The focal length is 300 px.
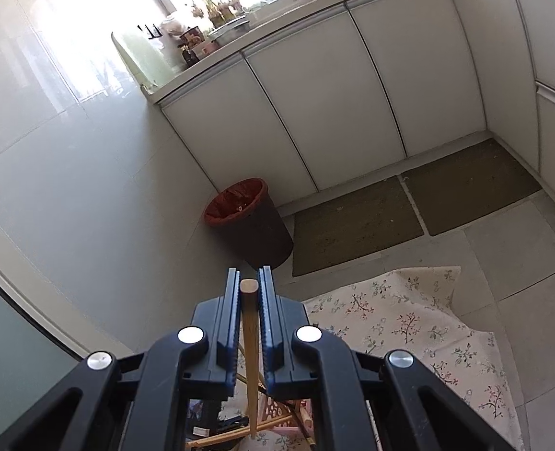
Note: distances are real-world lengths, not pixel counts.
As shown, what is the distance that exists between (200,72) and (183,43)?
0.585 metres

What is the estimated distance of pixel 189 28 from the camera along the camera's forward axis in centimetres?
129.0

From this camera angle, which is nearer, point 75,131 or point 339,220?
point 75,131

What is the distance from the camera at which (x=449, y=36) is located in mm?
763

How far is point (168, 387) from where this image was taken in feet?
0.182

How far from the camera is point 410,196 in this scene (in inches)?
42.31

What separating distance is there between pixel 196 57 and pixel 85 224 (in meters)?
1.111

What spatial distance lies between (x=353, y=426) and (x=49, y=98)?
902 mm

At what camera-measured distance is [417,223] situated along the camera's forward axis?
0.963 metres

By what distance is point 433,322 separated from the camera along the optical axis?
439 mm

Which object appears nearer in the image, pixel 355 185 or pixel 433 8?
pixel 433 8

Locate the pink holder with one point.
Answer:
(284, 411)

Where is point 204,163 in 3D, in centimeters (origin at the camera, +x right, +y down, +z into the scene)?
(-30.5, -26.0, 120.3)

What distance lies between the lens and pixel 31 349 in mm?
336

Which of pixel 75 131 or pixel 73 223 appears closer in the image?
pixel 73 223

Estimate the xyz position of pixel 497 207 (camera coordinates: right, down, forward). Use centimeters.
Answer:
(75.9, -4.6, 80.5)

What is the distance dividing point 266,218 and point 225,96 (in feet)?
1.564

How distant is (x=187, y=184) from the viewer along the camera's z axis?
3.579 ft
